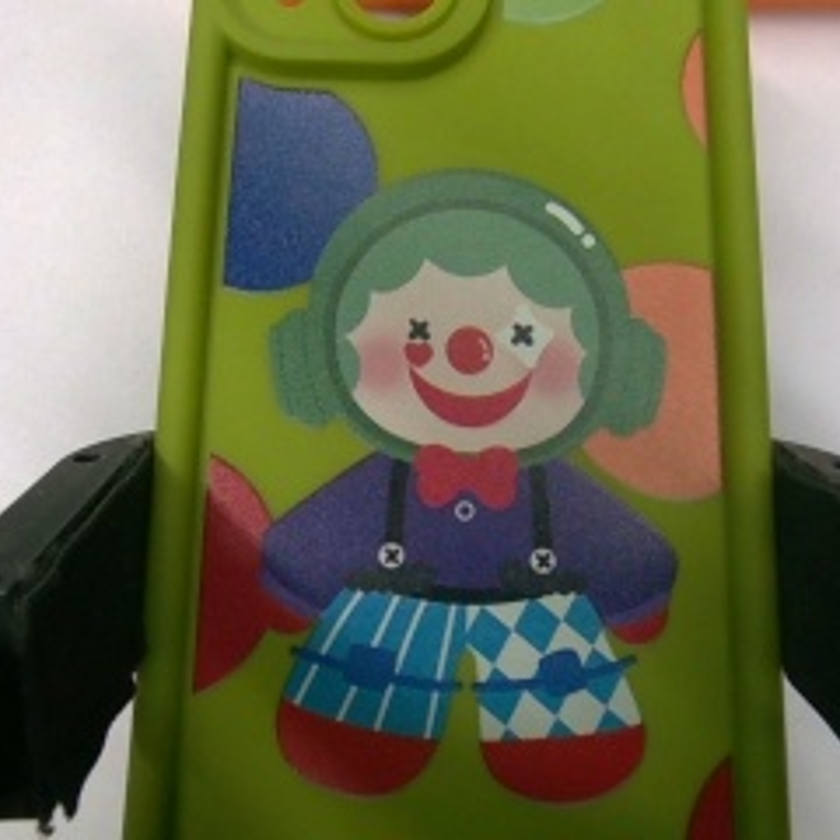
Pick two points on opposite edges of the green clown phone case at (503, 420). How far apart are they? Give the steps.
True size ≈ 6.5 cm
Endpoints: (159, 420), (764, 420)
Size in the image = 764 − 159 = 605 px
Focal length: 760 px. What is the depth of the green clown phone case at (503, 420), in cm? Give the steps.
Distance from the camera = focal length × true size ÷ size in the image = 760 × 6.5 ÷ 605 = 8.2 cm
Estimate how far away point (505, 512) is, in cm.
8.0
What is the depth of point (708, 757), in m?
0.075
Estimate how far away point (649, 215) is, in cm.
8.5
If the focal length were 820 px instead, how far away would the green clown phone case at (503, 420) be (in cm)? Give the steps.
Distance from the camera = focal length × true size ÷ size in the image = 820 × 6.5 ÷ 605 = 8.8 cm
